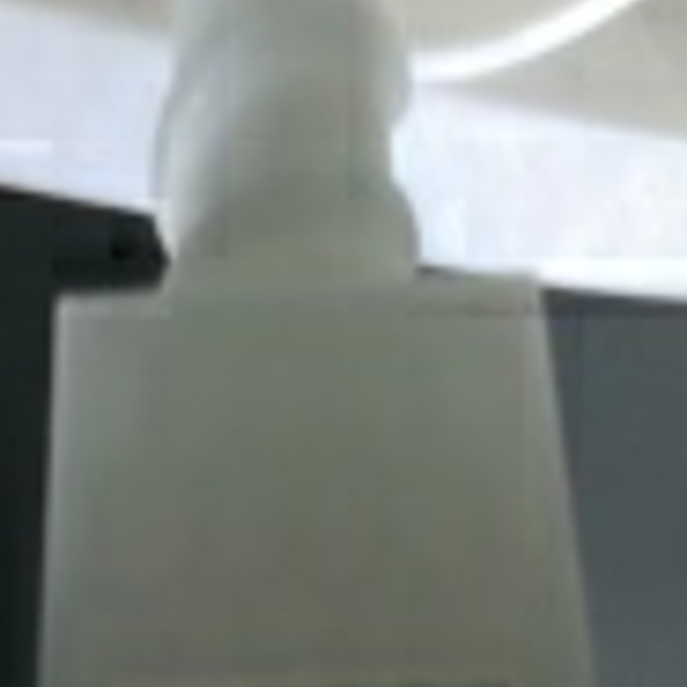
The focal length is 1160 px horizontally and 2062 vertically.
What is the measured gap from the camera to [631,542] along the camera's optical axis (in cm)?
26.7

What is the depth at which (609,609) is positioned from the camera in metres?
0.281

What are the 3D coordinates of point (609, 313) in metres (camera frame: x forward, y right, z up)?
(0.228, 0.050, 0.003)

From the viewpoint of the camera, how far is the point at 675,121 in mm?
164

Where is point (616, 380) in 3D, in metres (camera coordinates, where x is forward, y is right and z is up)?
(0.238, 0.054, -0.004)

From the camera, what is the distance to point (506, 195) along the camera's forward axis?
0.547 feet

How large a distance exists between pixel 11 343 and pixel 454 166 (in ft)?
0.328

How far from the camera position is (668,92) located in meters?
0.165

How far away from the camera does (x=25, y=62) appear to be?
14.9 cm

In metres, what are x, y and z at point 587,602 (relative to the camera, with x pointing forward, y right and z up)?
(0.279, 0.057, -0.034)

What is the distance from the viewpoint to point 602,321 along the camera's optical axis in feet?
0.752

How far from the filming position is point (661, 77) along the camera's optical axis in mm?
165

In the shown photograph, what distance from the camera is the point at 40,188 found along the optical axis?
15.9cm
